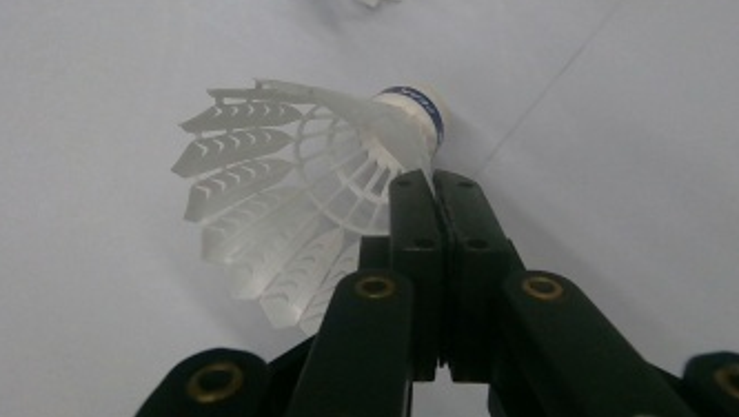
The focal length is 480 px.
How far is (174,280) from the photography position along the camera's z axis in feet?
0.551

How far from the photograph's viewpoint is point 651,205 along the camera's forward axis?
0.154 metres

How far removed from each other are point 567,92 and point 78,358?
19.1 centimetres

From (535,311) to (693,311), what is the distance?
0.108m

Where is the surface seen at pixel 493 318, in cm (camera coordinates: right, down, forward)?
(2.0, 1.8, 7.8)

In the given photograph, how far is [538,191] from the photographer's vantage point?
0.160 metres

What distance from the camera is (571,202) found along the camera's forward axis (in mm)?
158

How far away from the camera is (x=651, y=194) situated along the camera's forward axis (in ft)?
0.510

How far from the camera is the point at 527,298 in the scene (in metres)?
0.072

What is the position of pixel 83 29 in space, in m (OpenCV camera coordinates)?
(-0.121, -0.075, 0.207)

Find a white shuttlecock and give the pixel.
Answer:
[302, 169]

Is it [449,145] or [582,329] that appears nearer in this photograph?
[582,329]

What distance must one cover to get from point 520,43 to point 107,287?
6.78 inches

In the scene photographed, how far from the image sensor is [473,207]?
3.75 inches

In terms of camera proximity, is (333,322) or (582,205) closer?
(333,322)

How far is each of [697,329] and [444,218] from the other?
0.104m

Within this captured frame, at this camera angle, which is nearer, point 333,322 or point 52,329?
point 333,322

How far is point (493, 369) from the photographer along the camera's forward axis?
0.260 ft
